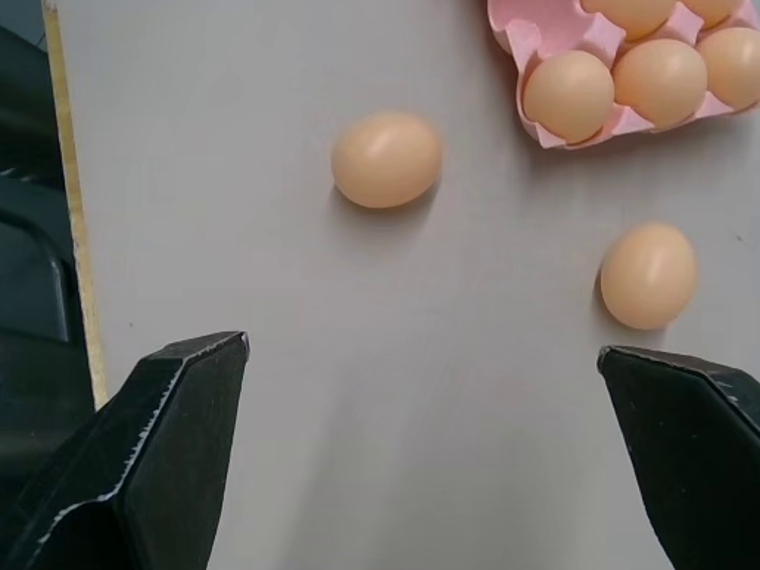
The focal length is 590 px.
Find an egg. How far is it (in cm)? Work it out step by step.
Location: (651, 268)
Endpoints: (611, 314), (686, 239)
Apparent size = sqrt((686 - 611)^2 + (314 - 239)^2) = 106 px
Actual size: about 4.5 cm
Depth = focal length * actual size / apparent size = 590 * 4.5 / 106 = 25.0 cm
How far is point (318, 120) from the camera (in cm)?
26.2
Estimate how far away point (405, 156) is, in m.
0.229
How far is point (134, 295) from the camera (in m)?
0.235
